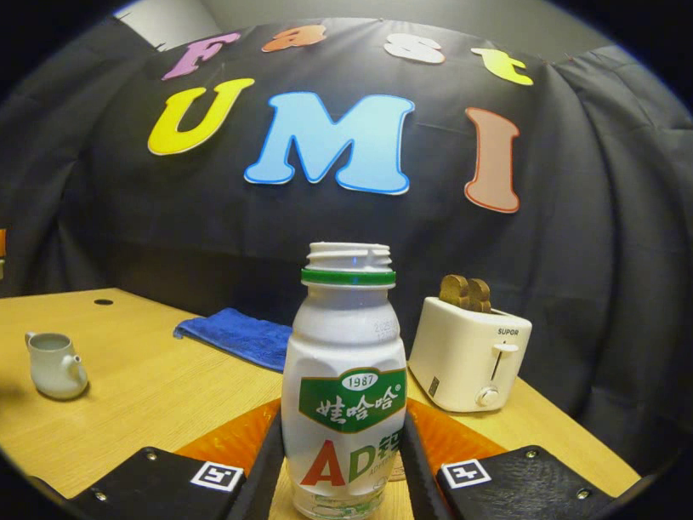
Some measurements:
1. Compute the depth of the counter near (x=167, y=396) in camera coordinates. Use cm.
Maybe 23.8 centimeters.
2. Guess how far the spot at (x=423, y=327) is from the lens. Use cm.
Around 44.2 centimeters.
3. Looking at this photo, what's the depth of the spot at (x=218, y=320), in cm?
Depth: 49.3 centimeters.
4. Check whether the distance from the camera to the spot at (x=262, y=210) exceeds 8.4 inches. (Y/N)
Y
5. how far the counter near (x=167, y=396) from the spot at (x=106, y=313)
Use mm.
Around 377 millimeters.
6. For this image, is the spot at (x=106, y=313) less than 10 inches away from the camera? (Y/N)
N
